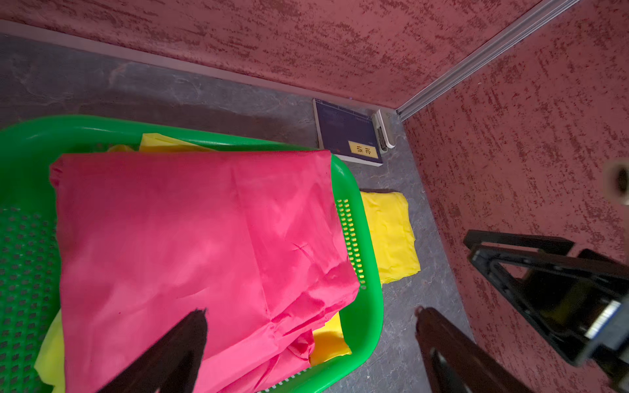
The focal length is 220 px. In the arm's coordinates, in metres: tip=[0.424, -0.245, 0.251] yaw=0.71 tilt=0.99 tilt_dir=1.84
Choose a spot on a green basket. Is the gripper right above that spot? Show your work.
Green basket: pixel (367, 323)
Going straight down, the gripper lands at: (233, 305)
Gap right in the picture ≈ 0.190 m
Gap up in the picture ≈ -0.027 m
Picture right, in the arm's axes = (cos(yaw), sin(yaw)) = (cos(0.71), sin(0.71)) = (0.758, 0.652)
Picture up, in the arm's axes = (-sin(yaw), cos(yaw)) = (-0.652, 0.758)
Move = gap right × picture right + gap up × picture up = 0.190 × (0.758, 0.652) + (-0.027) × (-0.652, 0.758) = (0.162, 0.103) m
Target = tip + move = (0.424, -0.245) + (0.162, 0.103) = (0.586, -0.142) m
Length of the move = √(0.162² + 0.103²) = 0.192 m
Lined up (within 0.02 m)? 0.192 ≥ 0.02, so no
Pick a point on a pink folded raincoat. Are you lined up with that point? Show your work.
Pink folded raincoat: pixel (191, 231)
Going straight down, the gripper lands at: (233, 305)
Gap right in the picture ≈ -0.044 m
Gap up in the picture ≈ 0.055 m
Picture right, in the arm's axes = (cos(yaw), sin(yaw)) = (cos(0.71), sin(0.71)) = (0.758, 0.652)
Picture up, in the arm's axes = (-sin(yaw), cos(yaw)) = (-0.652, 0.758)
Move = gap right × picture right + gap up × picture up = -0.044 × (0.758, 0.652) + 0.055 × (-0.652, 0.758) = (-0.069, 0.013) m
Target = tip + move = (0.424, -0.245) + (-0.069, 0.013) = (0.355, -0.232) m
Length of the move = √((-0.069)² + 0.013²) = 0.070 m
Lined up (within 0.02 m)? 0.070 ≥ 0.02, so no
